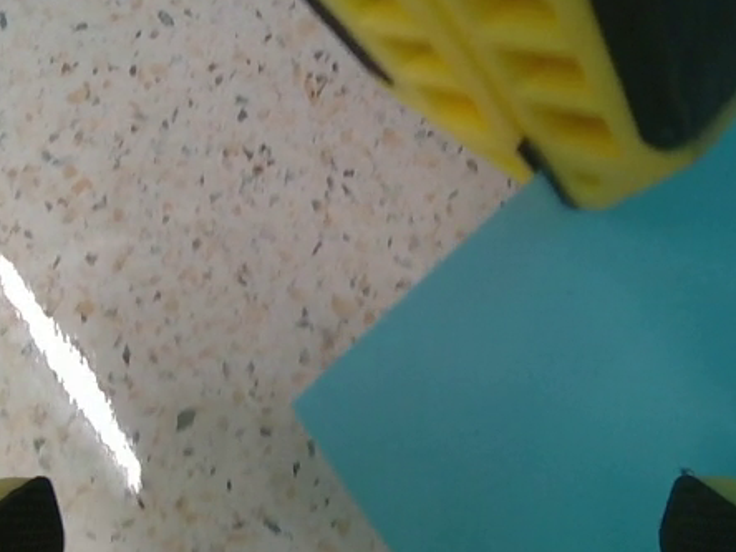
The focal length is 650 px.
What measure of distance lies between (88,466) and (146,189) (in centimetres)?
6.1

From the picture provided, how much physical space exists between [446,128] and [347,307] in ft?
0.171

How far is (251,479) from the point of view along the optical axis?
0.136 metres

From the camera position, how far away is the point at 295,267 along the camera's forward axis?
0.140 metres

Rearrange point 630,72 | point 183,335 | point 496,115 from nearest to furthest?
point 630,72 → point 496,115 → point 183,335

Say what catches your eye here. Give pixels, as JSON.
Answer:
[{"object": "sheet", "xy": [614, 431]}]

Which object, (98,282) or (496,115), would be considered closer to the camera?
(496,115)

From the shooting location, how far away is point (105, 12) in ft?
0.480

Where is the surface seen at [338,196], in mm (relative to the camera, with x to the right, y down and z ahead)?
(-6, -17, 141)

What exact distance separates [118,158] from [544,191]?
9.4 cm

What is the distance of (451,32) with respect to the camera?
6.8 centimetres

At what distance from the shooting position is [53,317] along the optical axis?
0.140 metres

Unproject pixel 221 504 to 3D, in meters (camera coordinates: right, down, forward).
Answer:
(-0.031, 0.048, 0.135)

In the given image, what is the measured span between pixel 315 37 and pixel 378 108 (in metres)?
0.022

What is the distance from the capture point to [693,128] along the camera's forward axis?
64 mm

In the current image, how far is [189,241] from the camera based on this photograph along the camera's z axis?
0.462ft

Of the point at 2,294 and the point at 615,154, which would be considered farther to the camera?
the point at 2,294

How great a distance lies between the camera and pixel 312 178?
0.464 feet
